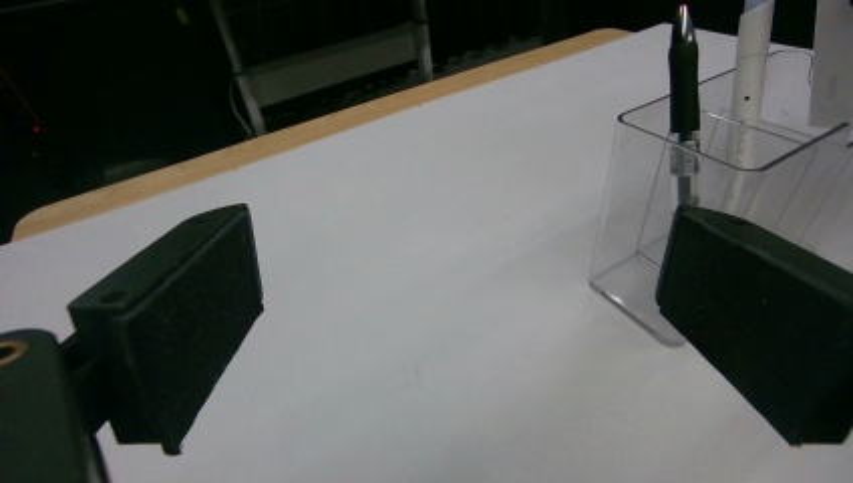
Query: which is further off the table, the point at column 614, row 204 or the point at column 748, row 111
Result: the point at column 748, row 111
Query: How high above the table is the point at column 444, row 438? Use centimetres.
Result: about 0.0 centimetres
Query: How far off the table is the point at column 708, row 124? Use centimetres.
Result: about 8.9 centimetres
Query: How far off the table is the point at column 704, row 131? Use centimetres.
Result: about 8.6 centimetres
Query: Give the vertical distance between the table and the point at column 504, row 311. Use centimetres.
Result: about 0.0 centimetres
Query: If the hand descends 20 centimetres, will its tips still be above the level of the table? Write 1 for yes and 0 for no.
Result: 0
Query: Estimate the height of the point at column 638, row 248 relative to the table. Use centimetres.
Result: about 4.6 centimetres
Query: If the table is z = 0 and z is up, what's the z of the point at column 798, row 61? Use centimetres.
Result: about 9.8 centimetres
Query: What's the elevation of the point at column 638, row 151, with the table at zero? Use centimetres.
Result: about 9.4 centimetres
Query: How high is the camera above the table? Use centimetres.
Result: about 19.1 centimetres
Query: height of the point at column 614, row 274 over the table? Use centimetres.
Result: about 2.1 centimetres
